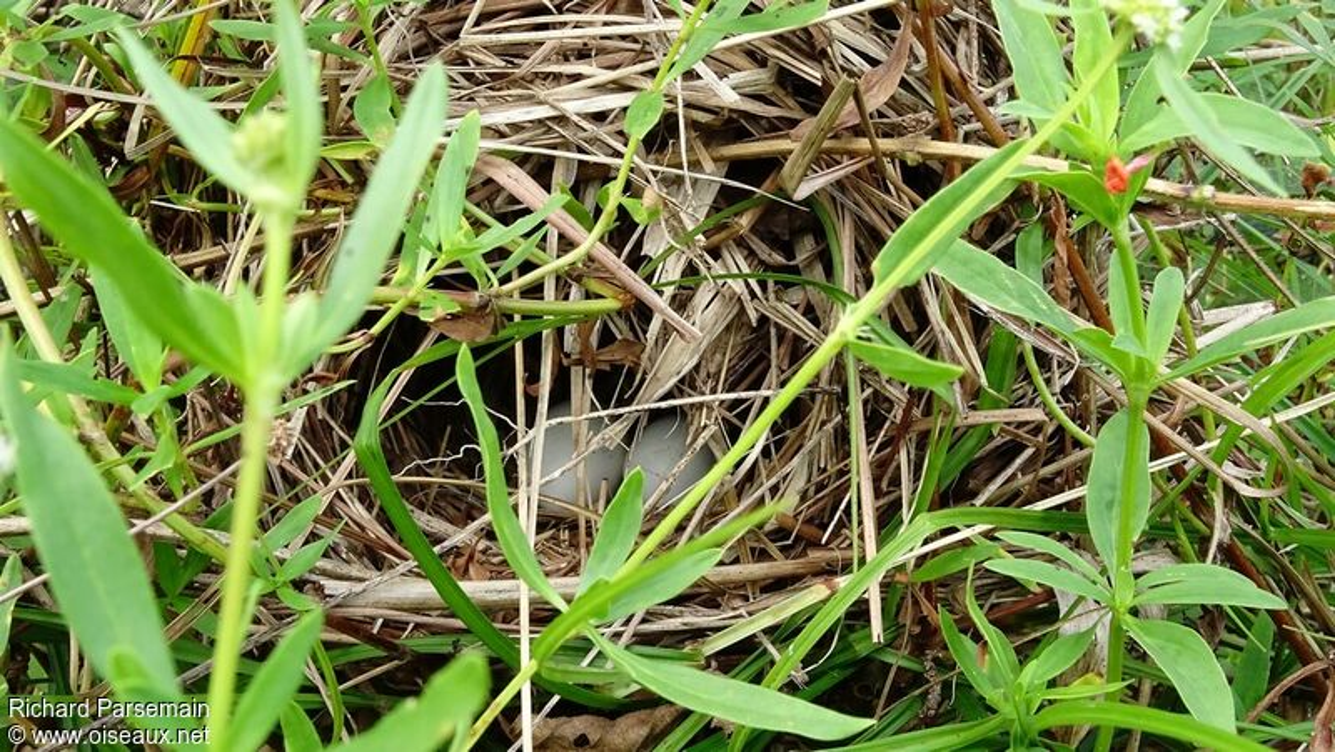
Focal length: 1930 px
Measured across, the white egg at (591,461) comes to 2.6cm.
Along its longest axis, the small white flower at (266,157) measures 1.4cm.
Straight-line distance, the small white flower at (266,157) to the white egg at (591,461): 31.6cm.
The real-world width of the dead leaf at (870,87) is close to 0.9cm.
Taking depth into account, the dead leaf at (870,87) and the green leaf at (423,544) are 18.2cm apart.
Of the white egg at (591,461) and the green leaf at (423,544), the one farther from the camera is the white egg.
